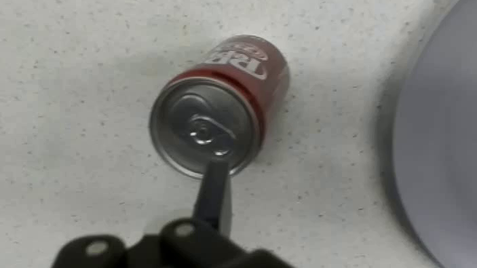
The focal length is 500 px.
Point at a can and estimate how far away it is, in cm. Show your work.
Position in the image: (213, 110)
Edge pixels: (171, 79), (267, 127)
Apparent size = sqrt((267 - 171)**2 + (127 - 79)**2) = 107 px
Real size ~ 5.0 cm
Depth = focal length * real size / apparent size = 500 * 5.0 / 107 = 23.4 cm
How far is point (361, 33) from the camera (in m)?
0.310
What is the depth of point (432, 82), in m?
0.305
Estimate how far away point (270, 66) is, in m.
0.282
